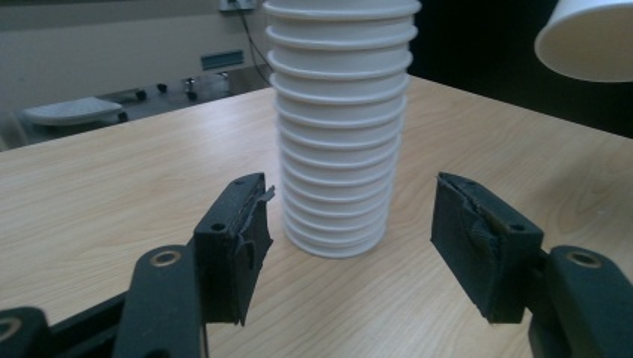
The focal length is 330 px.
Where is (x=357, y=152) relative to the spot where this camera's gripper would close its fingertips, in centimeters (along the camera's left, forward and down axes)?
(-1.6, 8.7, -2.4)

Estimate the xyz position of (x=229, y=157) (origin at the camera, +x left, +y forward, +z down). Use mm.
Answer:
(101, 372, -25)

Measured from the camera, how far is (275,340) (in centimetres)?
19.5

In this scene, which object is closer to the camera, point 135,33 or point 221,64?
point 135,33

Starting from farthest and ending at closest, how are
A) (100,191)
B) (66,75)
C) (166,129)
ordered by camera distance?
(66,75) → (166,129) → (100,191)

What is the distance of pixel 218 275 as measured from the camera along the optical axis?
0.073 m

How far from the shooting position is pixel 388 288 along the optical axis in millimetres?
226

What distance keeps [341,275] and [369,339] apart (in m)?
0.050

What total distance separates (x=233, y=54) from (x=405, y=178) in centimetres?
143.9

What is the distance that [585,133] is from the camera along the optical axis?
43.2 cm

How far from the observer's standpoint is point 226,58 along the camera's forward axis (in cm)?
154.1

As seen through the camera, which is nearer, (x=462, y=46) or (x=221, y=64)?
(x=462, y=46)

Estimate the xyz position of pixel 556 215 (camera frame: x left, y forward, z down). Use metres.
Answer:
(-0.217, 0.292, 0.033)

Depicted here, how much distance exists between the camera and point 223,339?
0.195 meters

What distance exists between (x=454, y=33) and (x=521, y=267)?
1.140m

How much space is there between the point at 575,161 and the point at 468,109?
0.543ft

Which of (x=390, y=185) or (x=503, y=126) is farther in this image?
(x=503, y=126)

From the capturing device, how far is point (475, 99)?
532 millimetres

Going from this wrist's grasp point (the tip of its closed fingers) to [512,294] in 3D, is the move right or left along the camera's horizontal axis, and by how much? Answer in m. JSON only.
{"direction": "right", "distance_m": 0.034}

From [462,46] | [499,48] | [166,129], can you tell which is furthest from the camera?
[462,46]

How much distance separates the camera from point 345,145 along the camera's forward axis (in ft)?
0.640

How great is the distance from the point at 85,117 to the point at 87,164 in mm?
1681

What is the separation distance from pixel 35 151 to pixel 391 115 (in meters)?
0.419

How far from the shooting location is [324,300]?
0.716 ft

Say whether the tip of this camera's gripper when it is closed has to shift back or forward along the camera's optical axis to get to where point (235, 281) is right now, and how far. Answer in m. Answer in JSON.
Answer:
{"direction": "back", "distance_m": 0.040}

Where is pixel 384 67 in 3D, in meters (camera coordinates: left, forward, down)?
(-0.036, 0.175, -0.060)

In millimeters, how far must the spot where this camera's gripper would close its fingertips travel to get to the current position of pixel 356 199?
108
